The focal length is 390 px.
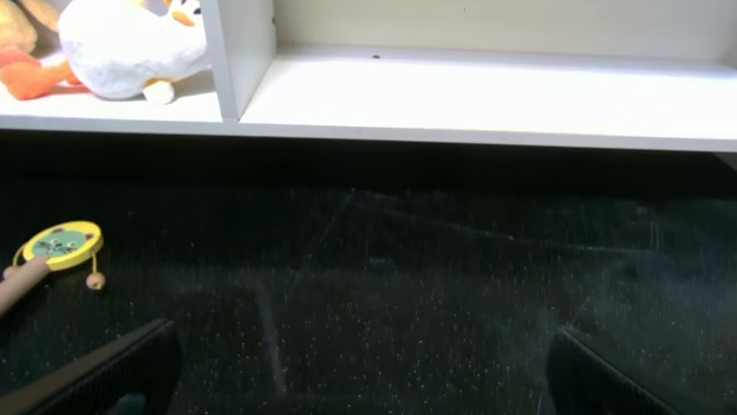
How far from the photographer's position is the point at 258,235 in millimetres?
326

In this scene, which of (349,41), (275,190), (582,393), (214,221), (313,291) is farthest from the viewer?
(349,41)

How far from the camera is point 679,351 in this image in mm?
254

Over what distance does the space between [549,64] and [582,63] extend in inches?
1.62

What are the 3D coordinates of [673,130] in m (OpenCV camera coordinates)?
(0.242, -0.061, 0.308)

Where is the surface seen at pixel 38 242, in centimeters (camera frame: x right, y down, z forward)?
(-25.2, 2.7, 29.0)

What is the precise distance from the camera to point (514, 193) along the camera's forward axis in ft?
1.270

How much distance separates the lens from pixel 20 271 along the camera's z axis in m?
0.264

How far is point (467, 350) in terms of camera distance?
0.249 meters

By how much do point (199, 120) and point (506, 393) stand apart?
0.280 m

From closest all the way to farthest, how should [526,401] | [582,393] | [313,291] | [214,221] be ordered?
1. [582,393]
2. [526,401]
3. [313,291]
4. [214,221]

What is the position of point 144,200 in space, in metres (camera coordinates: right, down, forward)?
(-0.209, -0.007, 0.357)

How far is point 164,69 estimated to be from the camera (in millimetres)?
293

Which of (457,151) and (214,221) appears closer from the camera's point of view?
(214,221)

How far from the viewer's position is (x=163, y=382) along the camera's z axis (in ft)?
0.290

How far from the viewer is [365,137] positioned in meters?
0.298

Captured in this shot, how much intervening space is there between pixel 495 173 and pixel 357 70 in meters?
0.180

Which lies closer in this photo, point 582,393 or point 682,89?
point 582,393

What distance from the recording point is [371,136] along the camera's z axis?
0.298 metres

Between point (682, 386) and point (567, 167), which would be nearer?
point (682, 386)

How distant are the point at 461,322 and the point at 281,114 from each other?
8.07 inches

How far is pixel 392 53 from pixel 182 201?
0.267m

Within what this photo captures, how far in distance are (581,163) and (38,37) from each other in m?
0.576
